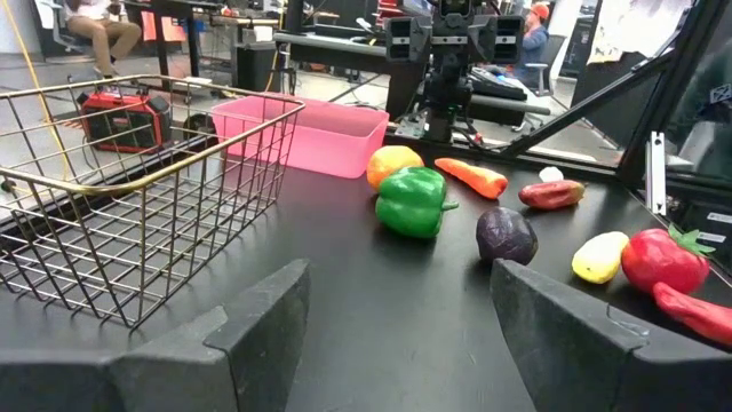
Report the distance the green pepper at (413,190) lies ahead of the fingertips along the gripper's heading. I need it in millimeters. Answer in JSON. -> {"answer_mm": 286}
From the wrist cam's point of view, where is the red pepper at (705,316) relative to the gripper's aim, horizontally and vertically? I need it in millimeters. Answer in JSON. Positive means right and up. -> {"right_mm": 284, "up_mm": -143}
how far forward must the claw go to be level with the red pepper at (705,316)
I need it in millimeters. Answer in JSON. -> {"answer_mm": 175}
The green pepper at (413,190), left or right of the fingertips, and how much? I need it in millimeters. Answer in JSON. Positive means right. -> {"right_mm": 36}
